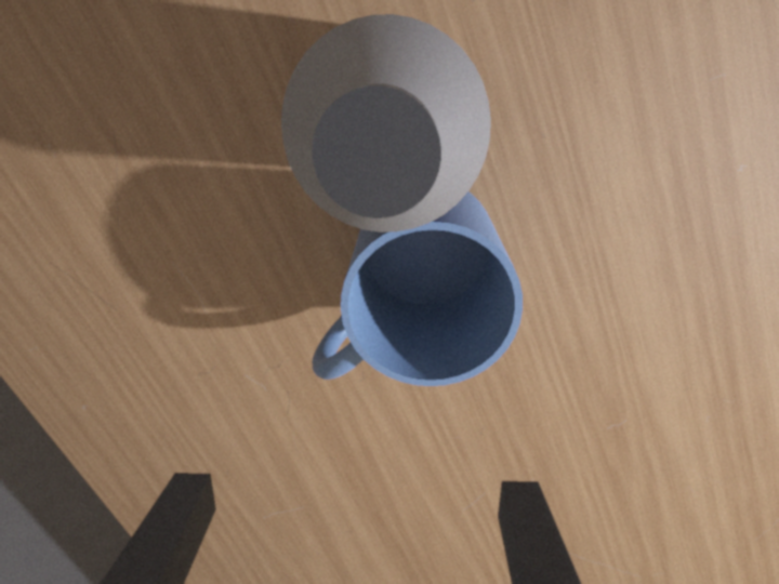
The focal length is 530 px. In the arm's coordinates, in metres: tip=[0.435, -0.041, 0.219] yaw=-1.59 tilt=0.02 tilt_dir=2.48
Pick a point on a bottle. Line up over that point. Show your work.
Bottle: at (385, 124)
Spot straight below the gripper: (386, 254)
Gap right in the image ~ 0.005 m
Gap up in the image ~ 0.081 m
Image right, in the arm's axes = (cos(yaw), sin(yaw)) = (cos(-1.59), sin(-1.59)) = (-0.019, -1.000)
Image up, in the arm's axes = (-sin(yaw), cos(yaw)) = (1.000, -0.019)
Move = gap right * image right + gap up * image up = 0.005 * (-0.019, -1.000) + 0.081 * (1.000, -0.019) = (0.081, -0.007) m
Goal = tip + move = (0.435, -0.041) + (0.081, -0.007) = (0.516, -0.048) m
Distance to move = sqrt(0.081**2 + (-0.007)**2) = 0.081 m
Lined up already (within 0.02 m)? 0.081 >= 0.02, so no
